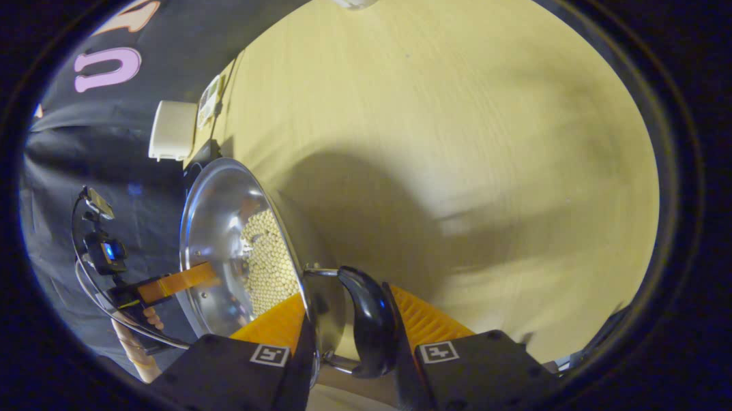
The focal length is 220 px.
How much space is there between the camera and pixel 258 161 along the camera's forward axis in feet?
1.090

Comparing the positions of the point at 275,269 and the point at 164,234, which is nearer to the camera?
the point at 275,269

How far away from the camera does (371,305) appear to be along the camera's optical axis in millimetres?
101

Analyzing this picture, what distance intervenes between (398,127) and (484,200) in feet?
0.380

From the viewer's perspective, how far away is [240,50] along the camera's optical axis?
0.377m

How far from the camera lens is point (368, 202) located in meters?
0.231

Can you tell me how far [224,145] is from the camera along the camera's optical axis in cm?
41.3

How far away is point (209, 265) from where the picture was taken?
240 mm

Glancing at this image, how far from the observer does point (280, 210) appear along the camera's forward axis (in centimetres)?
13.0

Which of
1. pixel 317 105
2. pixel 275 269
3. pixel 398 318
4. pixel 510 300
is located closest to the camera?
pixel 398 318

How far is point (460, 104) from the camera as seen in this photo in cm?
17.1

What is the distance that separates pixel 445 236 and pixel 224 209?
0.250m

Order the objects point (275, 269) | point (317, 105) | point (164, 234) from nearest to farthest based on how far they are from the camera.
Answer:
point (275, 269) → point (317, 105) → point (164, 234)

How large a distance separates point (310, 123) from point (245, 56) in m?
0.402

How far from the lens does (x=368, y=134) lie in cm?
22.4

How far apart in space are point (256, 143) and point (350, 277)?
1.099 ft

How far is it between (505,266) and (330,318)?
0.513 ft

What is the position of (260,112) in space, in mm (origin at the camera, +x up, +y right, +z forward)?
(191, -188, 328)

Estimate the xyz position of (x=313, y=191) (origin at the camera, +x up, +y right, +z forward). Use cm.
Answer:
(1.9, -6.6, 27.0)

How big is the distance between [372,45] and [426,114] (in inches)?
5.47

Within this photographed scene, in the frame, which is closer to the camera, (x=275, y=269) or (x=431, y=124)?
(x=431, y=124)

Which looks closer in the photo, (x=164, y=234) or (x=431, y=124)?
(x=431, y=124)

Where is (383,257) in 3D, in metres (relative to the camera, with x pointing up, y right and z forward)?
(-0.063, 0.020, 0.226)
